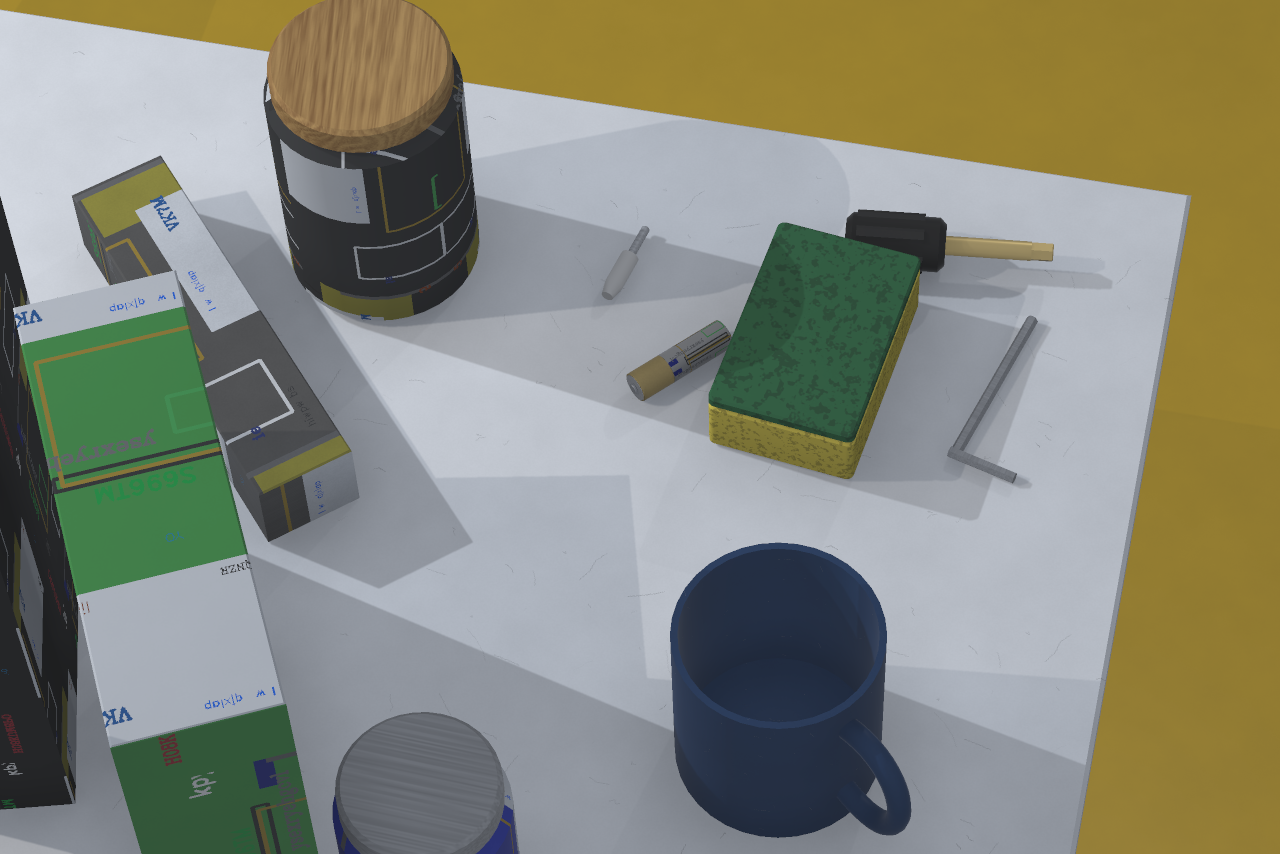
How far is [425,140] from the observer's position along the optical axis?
5.253 feet

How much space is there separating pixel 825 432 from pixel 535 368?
0.482 ft

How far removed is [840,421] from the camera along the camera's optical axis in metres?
1.613

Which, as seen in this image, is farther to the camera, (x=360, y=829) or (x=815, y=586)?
(x=815, y=586)

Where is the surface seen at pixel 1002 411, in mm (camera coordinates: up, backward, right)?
(7, -1657, 162)

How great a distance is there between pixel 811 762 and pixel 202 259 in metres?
0.384

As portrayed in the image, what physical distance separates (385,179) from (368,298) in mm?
87

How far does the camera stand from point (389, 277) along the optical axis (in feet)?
5.451

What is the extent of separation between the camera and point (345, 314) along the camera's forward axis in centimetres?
168.9

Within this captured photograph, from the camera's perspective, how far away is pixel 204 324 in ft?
5.410

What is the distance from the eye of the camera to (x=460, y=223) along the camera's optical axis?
65.57 inches

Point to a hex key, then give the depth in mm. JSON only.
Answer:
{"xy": [985, 404], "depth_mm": 1654}

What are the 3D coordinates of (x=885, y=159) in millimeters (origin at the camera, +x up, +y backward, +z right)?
(126, -1740, 115)

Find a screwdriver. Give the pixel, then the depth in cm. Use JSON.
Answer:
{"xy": [934, 239], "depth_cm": 168.1}

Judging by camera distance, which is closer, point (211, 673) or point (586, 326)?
point (211, 673)

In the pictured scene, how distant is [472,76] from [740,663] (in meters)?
1.178

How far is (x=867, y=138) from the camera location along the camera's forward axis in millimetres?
2650

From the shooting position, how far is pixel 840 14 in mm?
2716

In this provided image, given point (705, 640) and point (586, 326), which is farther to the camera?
point (586, 326)
